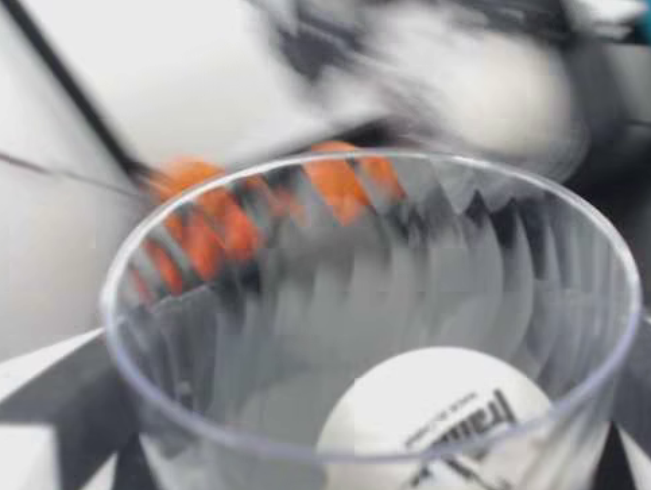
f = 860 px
Estimate how far from the lens the point at (6, 218) is. [cm] Leave out the unit. Answer: 77.1
For this image, determine the depth of the point at (183, 172). [cm] Leave out the unit. Answer: 84.3
Find the depth of the point at (34, 285). [cm] Leave out the unit. Answer: 78.8
Range to the point at (101, 227) (cm)? Leave out the unit. Answer: 86.8
